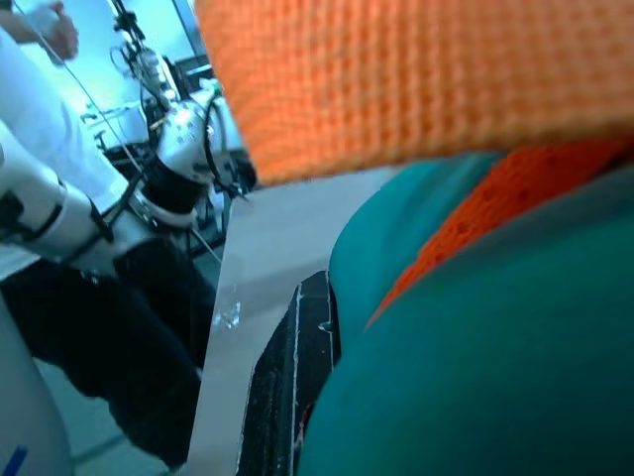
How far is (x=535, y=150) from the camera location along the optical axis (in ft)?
0.208

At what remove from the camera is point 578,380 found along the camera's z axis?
0.135ft

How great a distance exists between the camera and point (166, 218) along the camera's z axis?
0.400 meters

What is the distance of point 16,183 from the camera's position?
0.291 meters

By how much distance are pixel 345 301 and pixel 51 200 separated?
1.078 ft

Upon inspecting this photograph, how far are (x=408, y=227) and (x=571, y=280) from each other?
0.033 meters

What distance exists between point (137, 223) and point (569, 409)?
398 millimetres

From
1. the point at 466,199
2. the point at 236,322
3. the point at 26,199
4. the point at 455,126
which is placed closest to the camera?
the point at 455,126

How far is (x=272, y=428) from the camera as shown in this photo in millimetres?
62

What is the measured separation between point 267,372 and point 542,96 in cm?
5.9

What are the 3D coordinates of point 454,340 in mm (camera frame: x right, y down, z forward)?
(18, 13, 49)

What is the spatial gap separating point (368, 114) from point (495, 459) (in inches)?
1.65

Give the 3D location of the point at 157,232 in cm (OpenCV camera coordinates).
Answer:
(-15.7, -0.5, 39.6)

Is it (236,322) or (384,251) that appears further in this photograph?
(236,322)

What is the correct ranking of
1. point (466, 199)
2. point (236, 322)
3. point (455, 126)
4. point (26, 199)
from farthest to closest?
point (236, 322)
point (26, 199)
point (466, 199)
point (455, 126)

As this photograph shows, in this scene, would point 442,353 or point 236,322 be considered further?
point 236,322

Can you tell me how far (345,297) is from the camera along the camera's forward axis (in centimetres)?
7.8

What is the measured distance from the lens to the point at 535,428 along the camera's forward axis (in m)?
0.042

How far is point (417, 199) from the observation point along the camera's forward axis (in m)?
0.079

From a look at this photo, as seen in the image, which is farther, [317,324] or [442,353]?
[317,324]

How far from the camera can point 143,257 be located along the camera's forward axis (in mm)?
382

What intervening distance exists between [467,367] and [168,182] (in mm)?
378

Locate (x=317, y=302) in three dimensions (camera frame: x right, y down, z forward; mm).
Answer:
(1, 12, 75)
